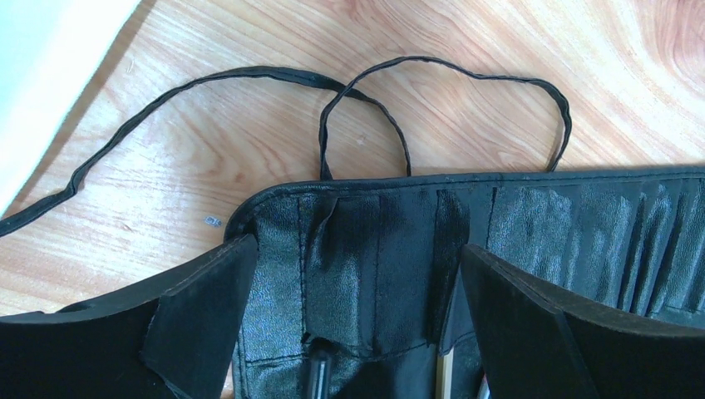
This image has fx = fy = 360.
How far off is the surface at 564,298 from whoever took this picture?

The surface at 564,298 has a depth from the camera of 3.5 in.

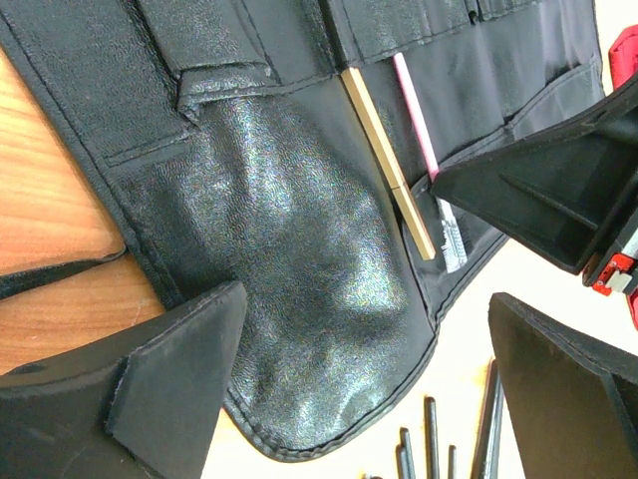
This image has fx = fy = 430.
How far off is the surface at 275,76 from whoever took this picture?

The surface at 275,76 has a depth from the camera of 6.3 in.

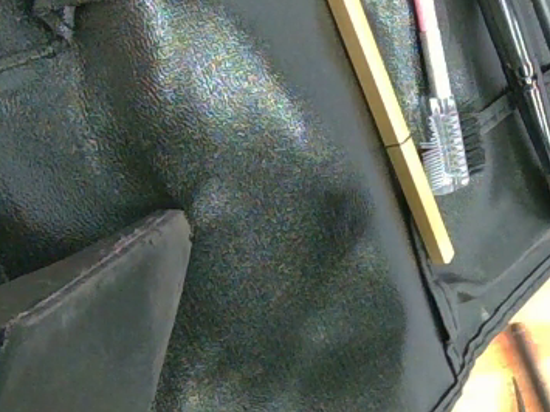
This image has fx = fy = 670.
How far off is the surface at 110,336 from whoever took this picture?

The surface at 110,336 has a depth from the camera of 4.5 in.

